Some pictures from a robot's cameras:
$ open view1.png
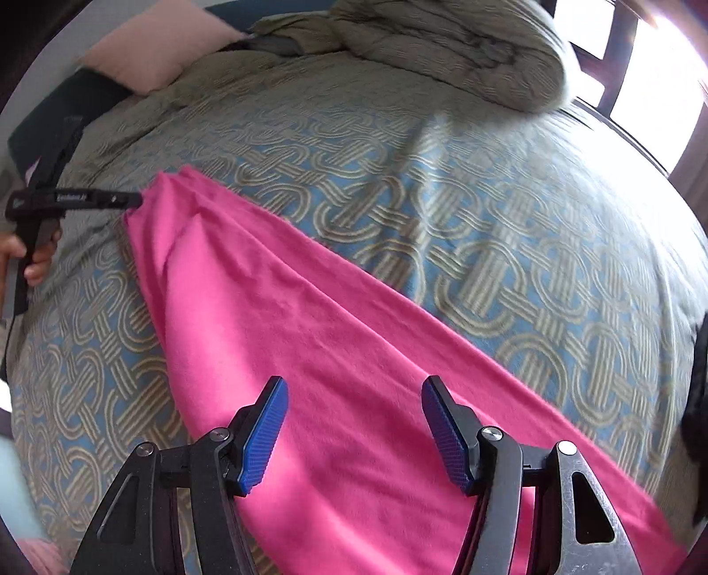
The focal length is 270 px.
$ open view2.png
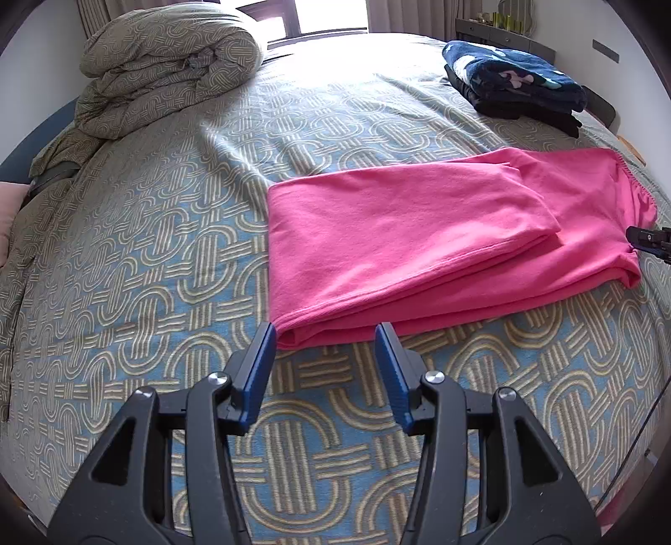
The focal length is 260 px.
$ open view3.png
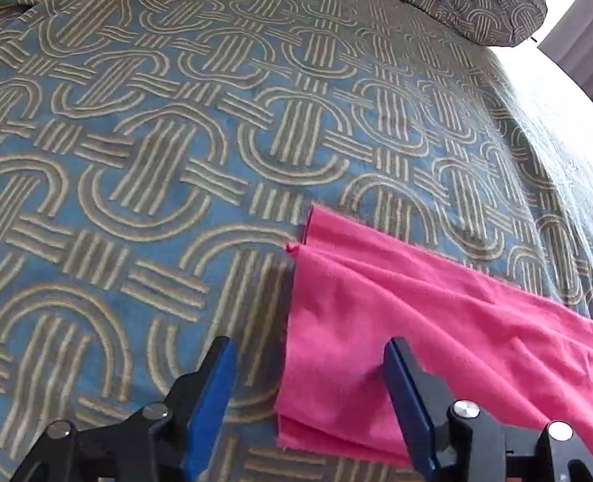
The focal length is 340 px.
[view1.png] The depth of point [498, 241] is 0.175 meters.
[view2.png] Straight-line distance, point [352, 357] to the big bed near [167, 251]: 0.209 meters.
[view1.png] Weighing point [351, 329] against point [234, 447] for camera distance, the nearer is point [234, 447].
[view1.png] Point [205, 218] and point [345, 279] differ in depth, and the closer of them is point [345, 279].
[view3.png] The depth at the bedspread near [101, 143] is 0.142 meters.
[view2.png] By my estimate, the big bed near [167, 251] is 0.231 meters from the camera.
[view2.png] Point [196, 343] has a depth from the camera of 0.172 meters.
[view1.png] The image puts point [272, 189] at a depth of 0.199 meters.
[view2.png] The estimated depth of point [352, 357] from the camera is 0.153 meters.
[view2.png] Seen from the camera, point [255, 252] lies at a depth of 0.212 meters.
